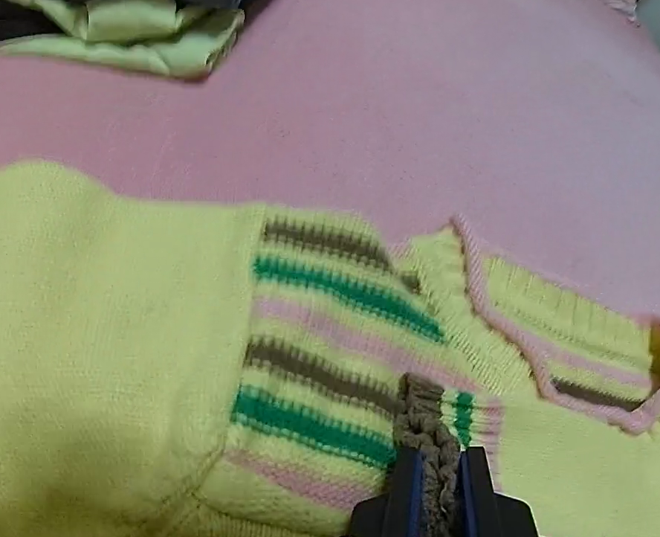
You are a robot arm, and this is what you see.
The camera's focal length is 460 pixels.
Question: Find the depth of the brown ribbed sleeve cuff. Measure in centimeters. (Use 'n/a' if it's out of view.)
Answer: 11.5 cm.

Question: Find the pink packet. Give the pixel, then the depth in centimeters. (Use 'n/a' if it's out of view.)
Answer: n/a

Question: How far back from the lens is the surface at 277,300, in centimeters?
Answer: 12.8 cm.

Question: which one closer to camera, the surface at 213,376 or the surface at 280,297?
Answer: The surface at 213,376.

